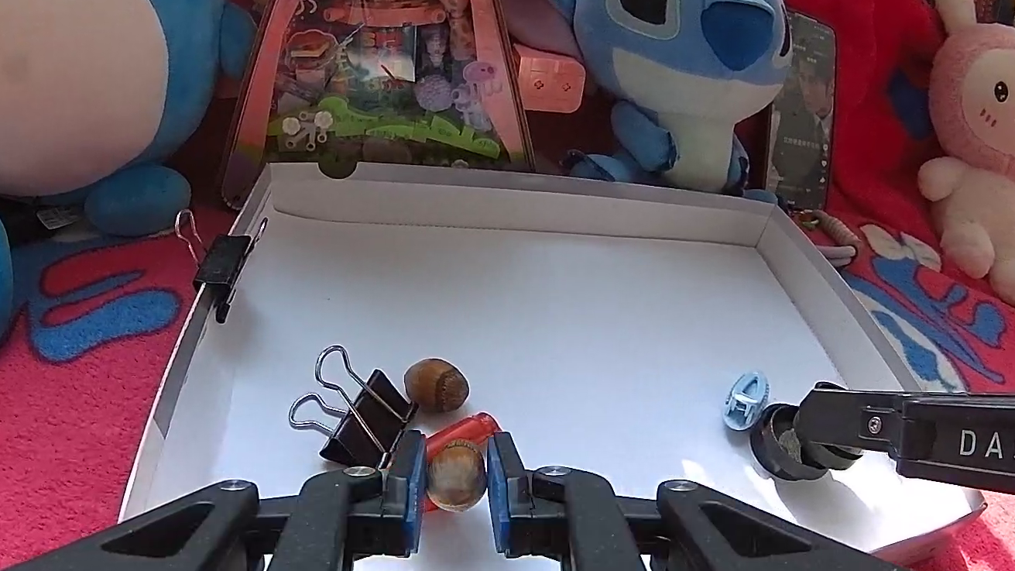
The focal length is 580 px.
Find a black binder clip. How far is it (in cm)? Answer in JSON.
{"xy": [366, 434], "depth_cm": 18.1}
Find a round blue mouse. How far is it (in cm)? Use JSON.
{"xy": [69, 32], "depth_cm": 19.6}
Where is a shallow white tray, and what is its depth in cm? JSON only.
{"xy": [598, 315], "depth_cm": 26.2}
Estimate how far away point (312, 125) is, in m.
0.292
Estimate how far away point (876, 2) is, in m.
0.342
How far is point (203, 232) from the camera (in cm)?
28.4
